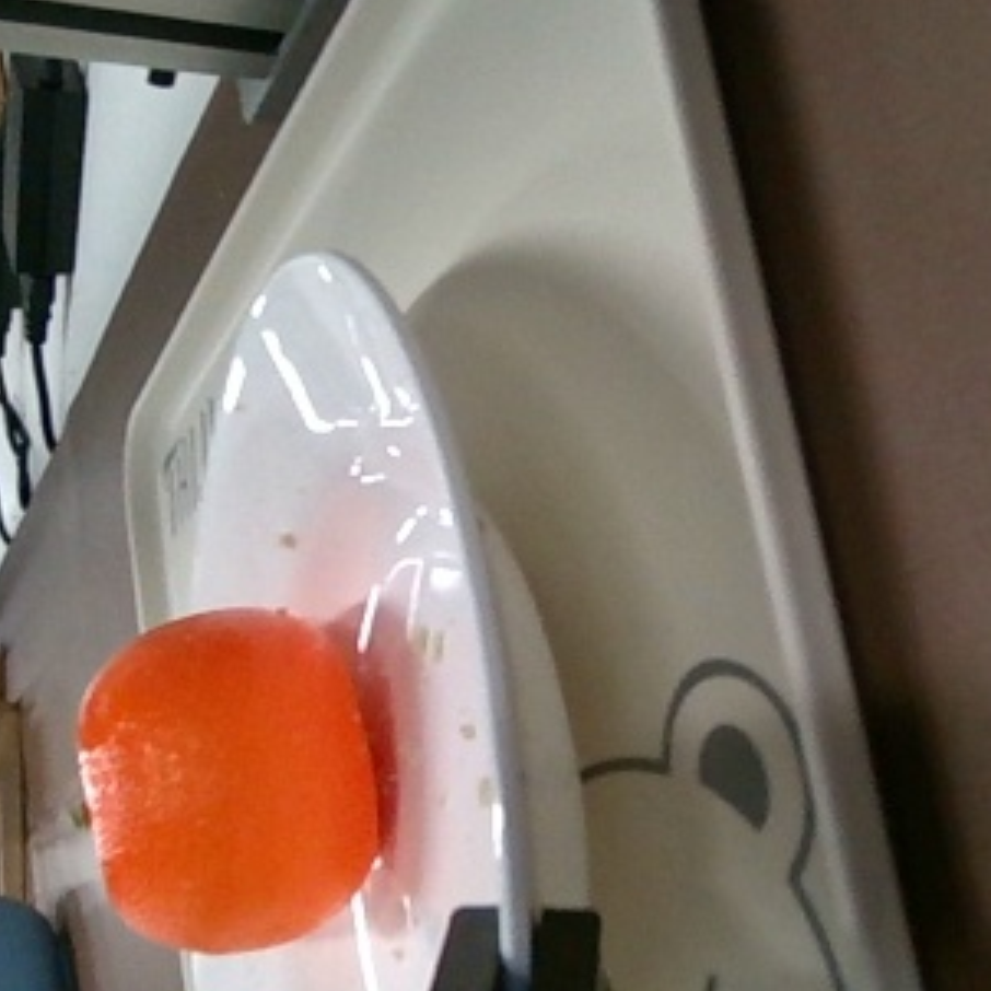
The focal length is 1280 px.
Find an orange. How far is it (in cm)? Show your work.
Pixel: (231, 792)
Endpoints: (194, 615), (265, 945)
Size in pixels = √((265 − 194)² + (945 − 615)²) = 338 px
Real size ≈ 6.8 cm
Depth = focal length × real size / size in pixels = 1280 × 6.8 / 338 = 25.8 cm
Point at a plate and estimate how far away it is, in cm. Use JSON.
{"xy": [319, 497], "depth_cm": 26.1}
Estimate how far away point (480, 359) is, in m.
0.245
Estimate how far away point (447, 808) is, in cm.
23.2
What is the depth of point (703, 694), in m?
0.189
